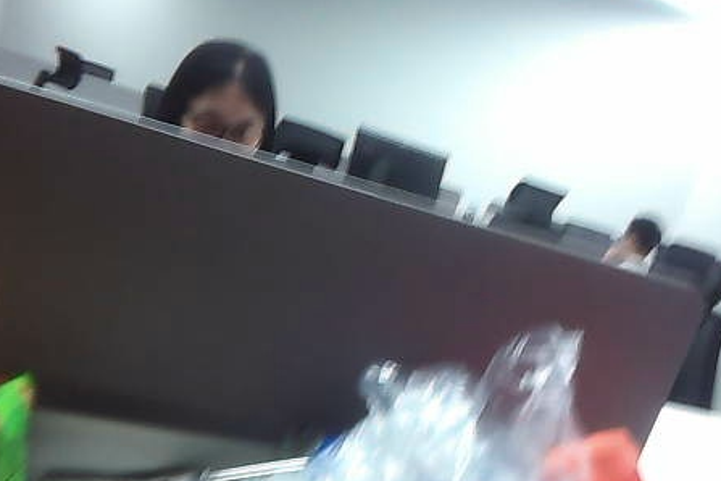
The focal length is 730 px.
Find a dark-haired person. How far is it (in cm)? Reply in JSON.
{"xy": [221, 92], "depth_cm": 132.4}
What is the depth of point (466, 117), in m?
4.425
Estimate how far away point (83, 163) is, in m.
0.687
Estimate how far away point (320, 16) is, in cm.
425.4
